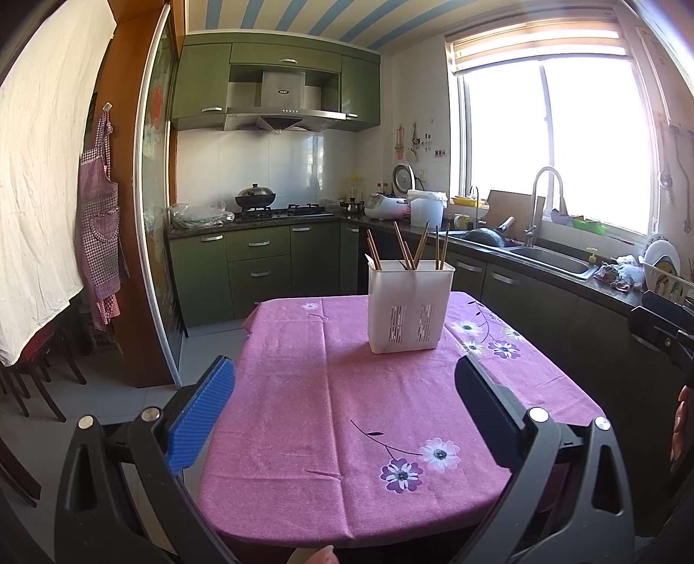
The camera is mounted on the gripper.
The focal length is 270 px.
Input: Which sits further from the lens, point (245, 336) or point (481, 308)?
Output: Point (245, 336).
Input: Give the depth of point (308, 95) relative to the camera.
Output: ~205.0cm.
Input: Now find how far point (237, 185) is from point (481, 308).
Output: ~214.6cm.
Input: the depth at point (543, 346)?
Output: ~74.5cm.
